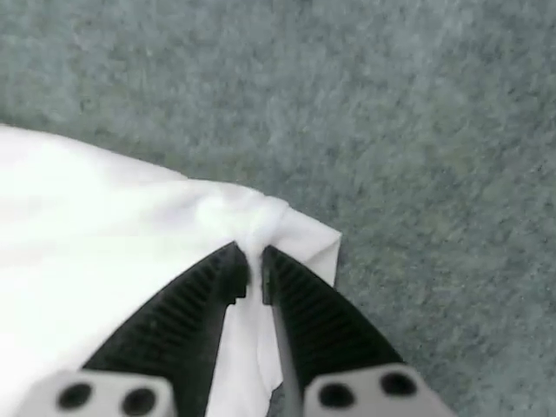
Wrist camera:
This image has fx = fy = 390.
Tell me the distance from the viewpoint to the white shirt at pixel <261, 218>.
13.6 cm, roughly.
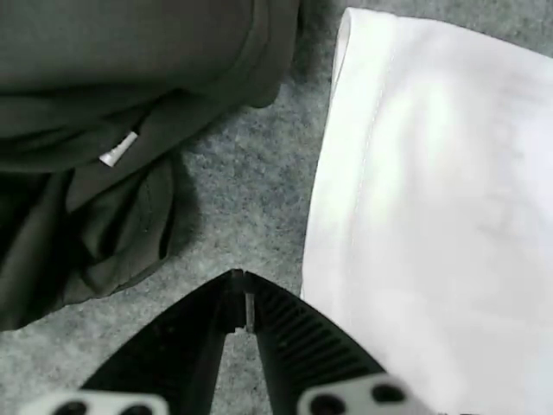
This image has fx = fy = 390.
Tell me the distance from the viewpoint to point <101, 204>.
14.2 cm, roughly.
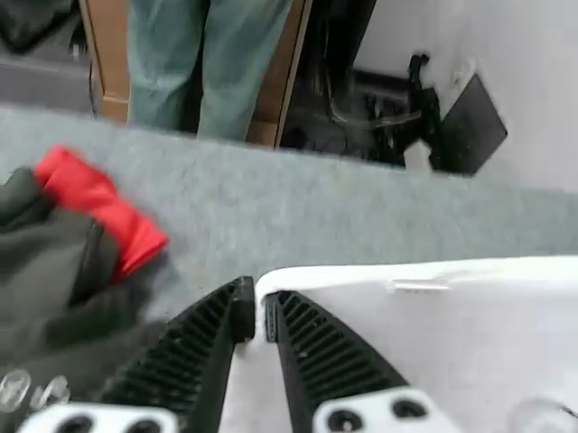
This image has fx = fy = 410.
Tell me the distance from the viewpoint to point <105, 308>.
26.4 cm, roughly.
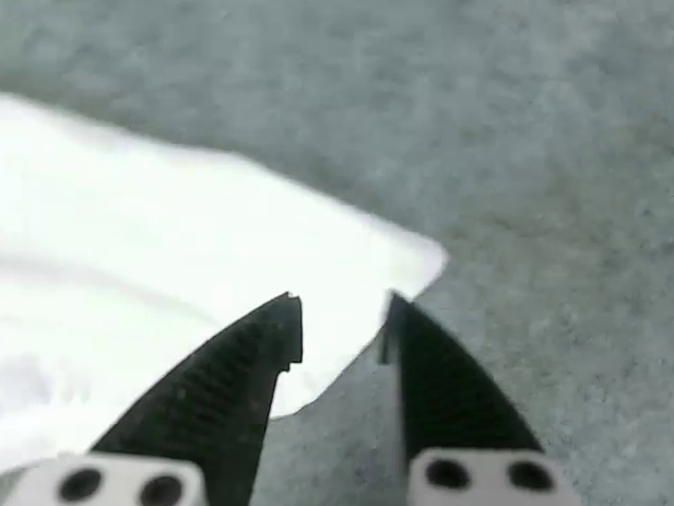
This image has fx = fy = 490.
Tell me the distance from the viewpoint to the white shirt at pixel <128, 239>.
19.5 cm, roughly.
